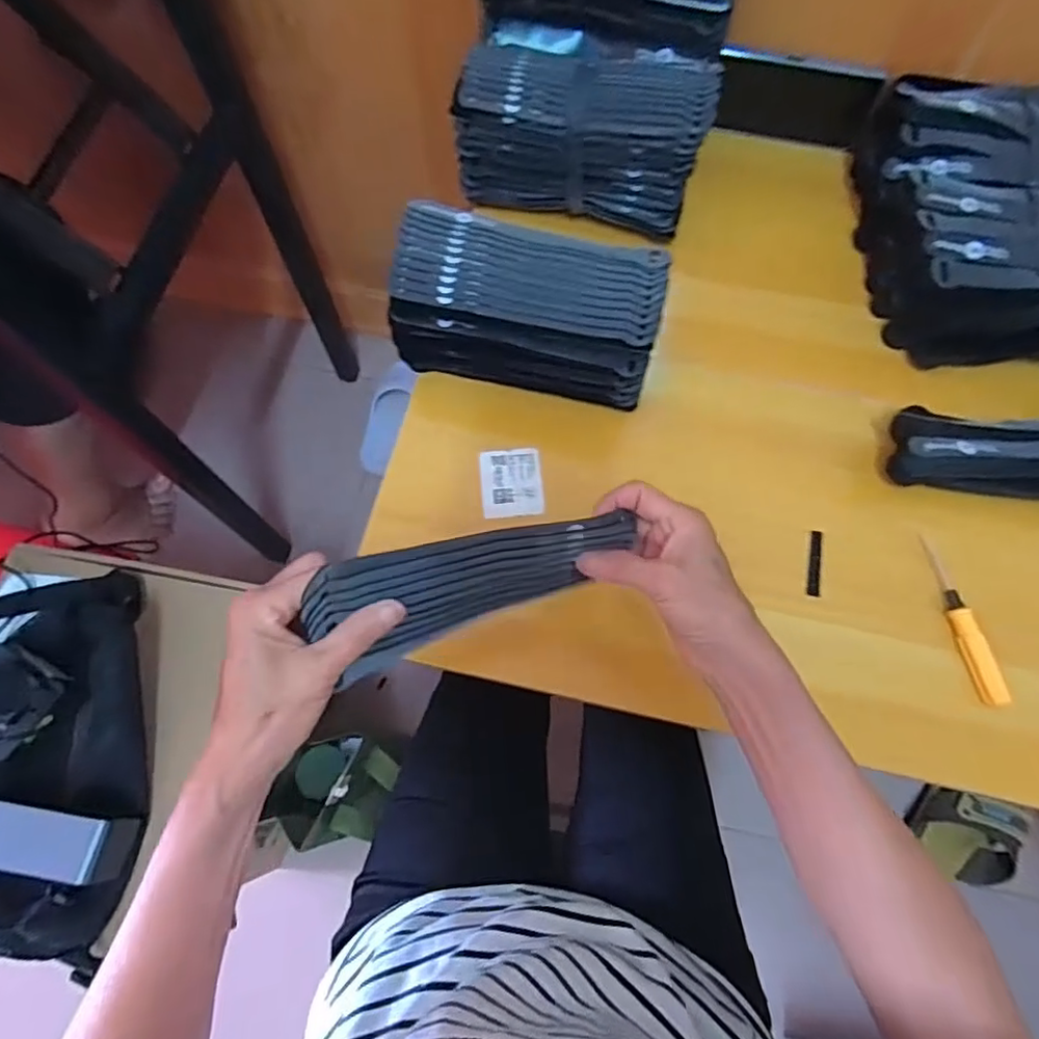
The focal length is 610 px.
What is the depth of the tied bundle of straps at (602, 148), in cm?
53.0
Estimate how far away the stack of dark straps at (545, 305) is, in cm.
48.3
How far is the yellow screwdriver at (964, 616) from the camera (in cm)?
45.5
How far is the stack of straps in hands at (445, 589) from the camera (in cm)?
35.5
